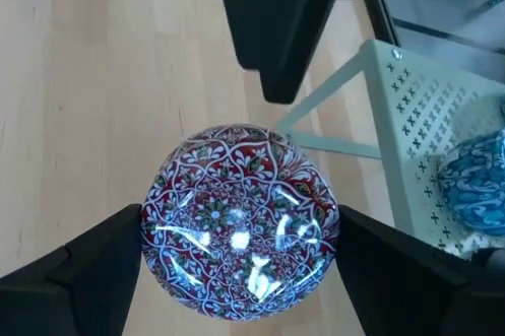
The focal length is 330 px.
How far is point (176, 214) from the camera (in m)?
0.097
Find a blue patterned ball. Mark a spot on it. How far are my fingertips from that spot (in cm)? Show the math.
Where the fingertips would meet: pixel (241, 219), depth ≈ 10.9 cm
Blue patterned ball: pixel (486, 174), depth ≈ 18.0 cm
Ahead = object depth - fingertip depth = 18.0 - 10.9 = 7.1 cm
Right of the fingertips ≈ 14.2 cm
Down from the fingertips ≈ -1.3 cm
Total distance = √(ahead² + right² + down²) = √(7.1² + 14.2² + (-1.3)²) = 15.9 cm
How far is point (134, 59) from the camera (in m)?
0.307
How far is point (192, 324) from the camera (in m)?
0.252
